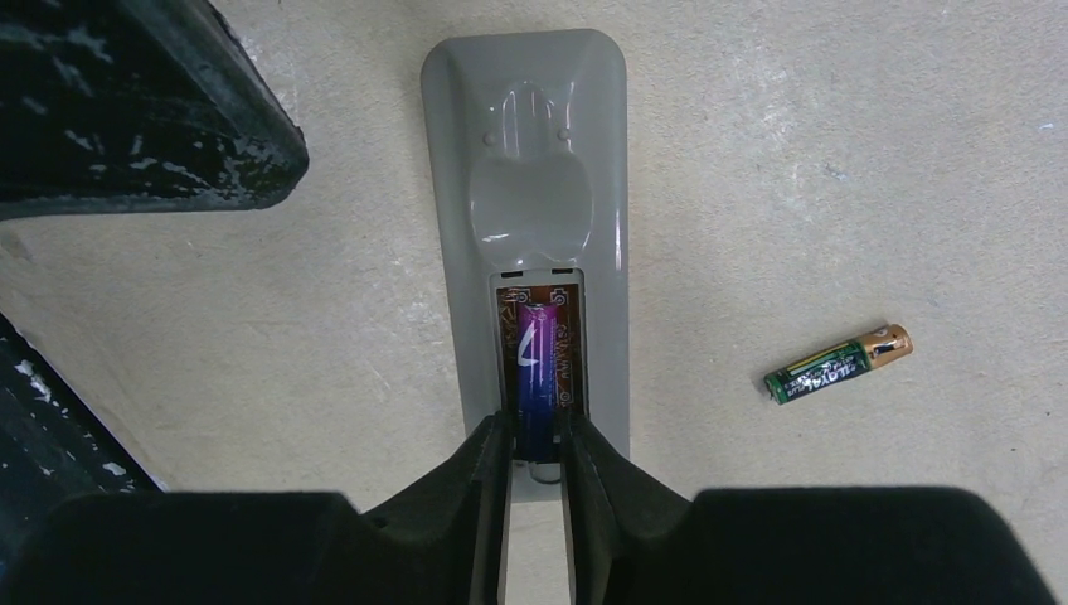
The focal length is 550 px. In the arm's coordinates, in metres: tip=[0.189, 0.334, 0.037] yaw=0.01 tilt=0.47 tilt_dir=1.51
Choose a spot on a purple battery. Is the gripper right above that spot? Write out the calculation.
Purple battery: at (535, 358)
Where the gripper would land: (537, 407)
Offset right in the picture ~ 0.000 m
Offset up in the picture ~ 0.016 m
Picture right, in the arm's axes = (cos(yaw), sin(yaw)) = (cos(0.01), sin(0.01)) = (1.000, 0.010)
Picture up, in the arm's axes = (-sin(yaw), cos(yaw)) = (-0.010, 1.000)
Move = offset right * picture right + offset up * picture up = 0.000 * (1.000, 0.010) + 0.016 * (-0.010, 1.000) = (0.000, 0.016) m
Target = tip + move = (0.189, 0.334) + (0.000, 0.016) = (0.189, 0.350) m
Distance to move = sqrt(0.000**2 + 0.016**2) = 0.016 m
Lined up (within 0.02 m)? 0.016 < 0.02, so yes
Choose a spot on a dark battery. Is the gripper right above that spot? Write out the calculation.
Dark battery: at (873, 349)
Where the gripper would land: (537, 407)
Offset right in the picture ~ 0.102 m
Offset up in the picture ~ 0.009 m
Picture right, in the arm's axes = (cos(yaw), sin(yaw)) = (cos(0.01), sin(0.01)) = (1.000, 0.010)
Picture up, in the arm's axes = (-sin(yaw), cos(yaw)) = (-0.010, 1.000)
Move = offset right * picture right + offset up * picture up = 0.102 * (1.000, 0.010) + 0.009 * (-0.010, 1.000) = (0.102, 0.010) m
Target = tip + move = (0.189, 0.334) + (0.102, 0.010) = (0.291, 0.344) m
Distance to move = sqrt(0.102**2 + 0.010**2) = 0.102 m
Lined up (within 0.02 m)? 0.102 >= 0.02, so no
